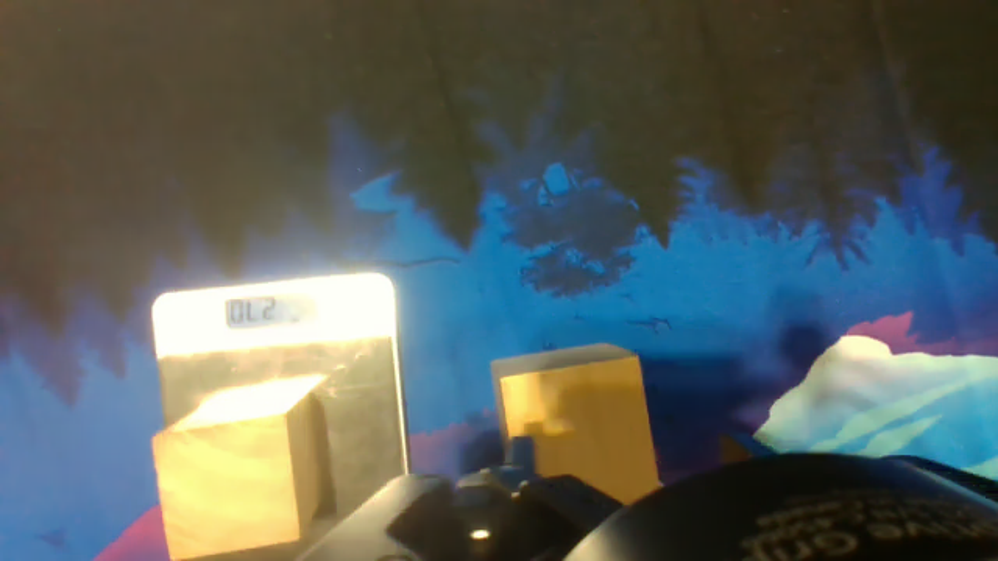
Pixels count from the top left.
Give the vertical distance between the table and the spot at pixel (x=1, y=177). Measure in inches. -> Roughly 0.0 inches
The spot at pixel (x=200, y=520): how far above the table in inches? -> Roughly 2.7 inches
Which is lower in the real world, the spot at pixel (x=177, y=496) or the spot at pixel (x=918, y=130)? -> The spot at pixel (x=918, y=130)
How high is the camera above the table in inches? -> Roughly 13.4 inches
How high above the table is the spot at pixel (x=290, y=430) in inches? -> Roughly 2.5 inches
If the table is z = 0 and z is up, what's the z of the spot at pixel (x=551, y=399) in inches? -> Roughly 2.3 inches
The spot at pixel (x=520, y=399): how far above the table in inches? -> Roughly 2.3 inches
